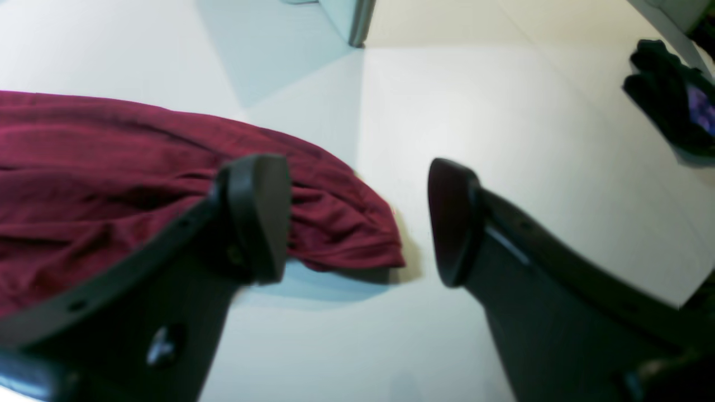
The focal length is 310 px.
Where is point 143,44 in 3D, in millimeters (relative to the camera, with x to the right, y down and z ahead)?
(-237, -172, 334)

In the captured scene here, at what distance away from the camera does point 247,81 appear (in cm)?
34.1

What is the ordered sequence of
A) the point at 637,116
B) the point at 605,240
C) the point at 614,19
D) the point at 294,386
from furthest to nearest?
the point at 614,19
the point at 637,116
the point at 605,240
the point at 294,386

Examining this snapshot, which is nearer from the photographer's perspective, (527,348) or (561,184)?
(527,348)

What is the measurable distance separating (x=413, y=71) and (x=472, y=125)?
11.0cm

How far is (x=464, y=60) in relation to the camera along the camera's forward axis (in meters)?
0.456

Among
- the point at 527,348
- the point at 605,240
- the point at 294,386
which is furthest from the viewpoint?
the point at 605,240

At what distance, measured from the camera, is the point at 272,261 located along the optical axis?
8.7 cm

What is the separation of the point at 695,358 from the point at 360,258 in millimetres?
221

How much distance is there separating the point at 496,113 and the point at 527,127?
4.5cm

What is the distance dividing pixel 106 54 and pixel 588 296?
437 millimetres

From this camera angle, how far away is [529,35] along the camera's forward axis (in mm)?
543

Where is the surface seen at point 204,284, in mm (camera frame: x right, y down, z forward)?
(-38, 20, 75)

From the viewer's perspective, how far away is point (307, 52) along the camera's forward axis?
0.387 m

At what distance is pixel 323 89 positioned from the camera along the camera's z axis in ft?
1.181

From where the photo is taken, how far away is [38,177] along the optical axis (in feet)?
0.773

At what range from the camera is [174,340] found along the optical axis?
0.216ft

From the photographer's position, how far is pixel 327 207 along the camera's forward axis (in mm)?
260

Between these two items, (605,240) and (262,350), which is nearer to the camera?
(262,350)

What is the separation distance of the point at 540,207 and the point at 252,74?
1.177ft

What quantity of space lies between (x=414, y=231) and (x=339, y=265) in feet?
0.282

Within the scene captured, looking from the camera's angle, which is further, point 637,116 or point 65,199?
point 637,116

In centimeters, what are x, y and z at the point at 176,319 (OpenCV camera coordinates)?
(-4.0, 2.6, 6.7)
